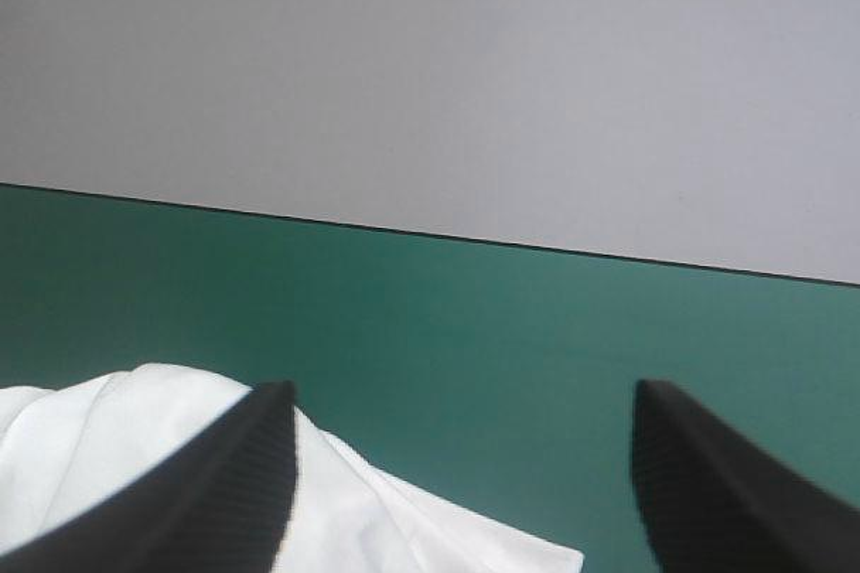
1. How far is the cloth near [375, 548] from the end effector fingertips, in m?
0.157
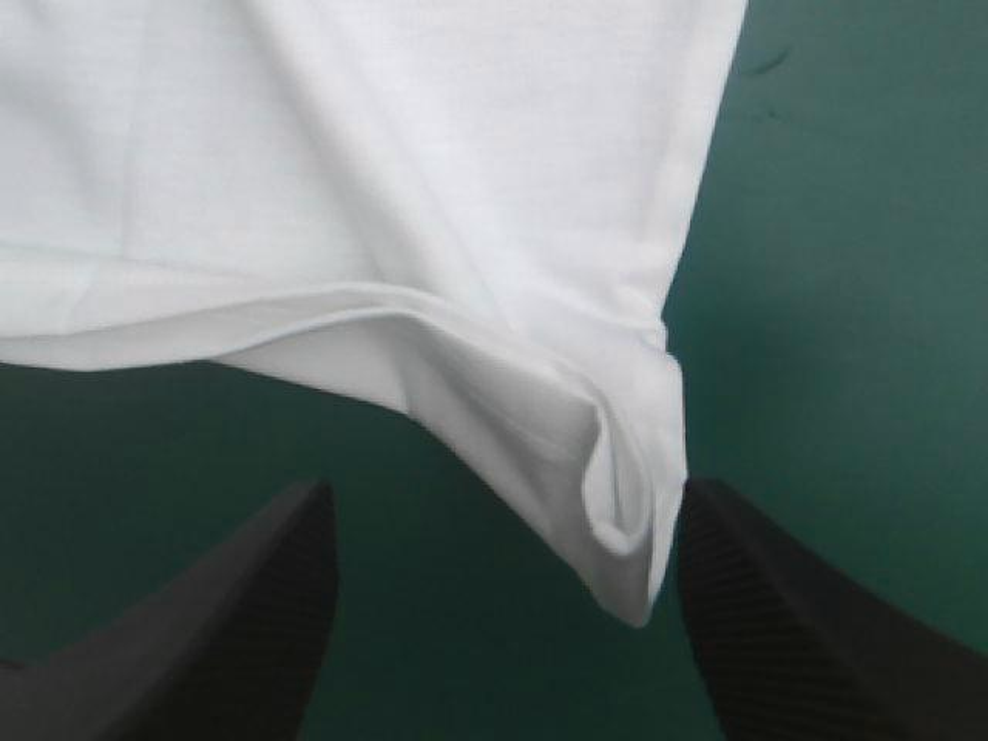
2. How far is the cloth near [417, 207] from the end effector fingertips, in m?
0.079
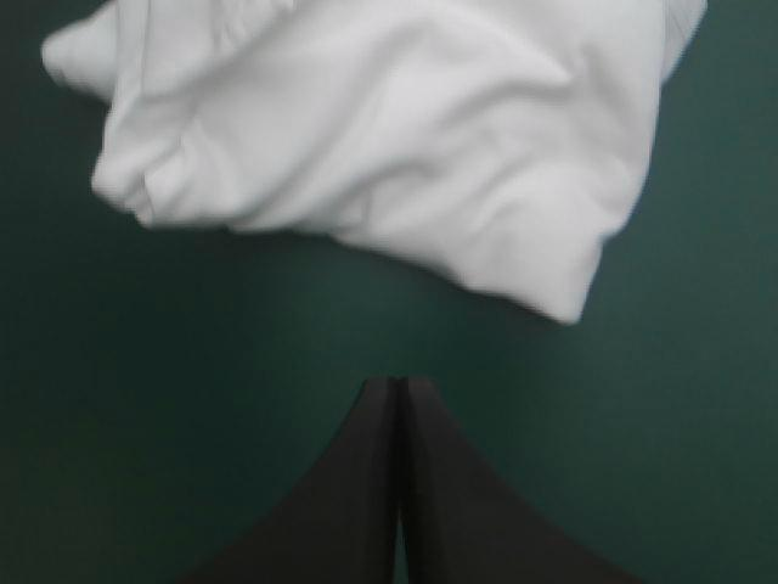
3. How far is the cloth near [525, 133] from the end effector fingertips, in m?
0.168
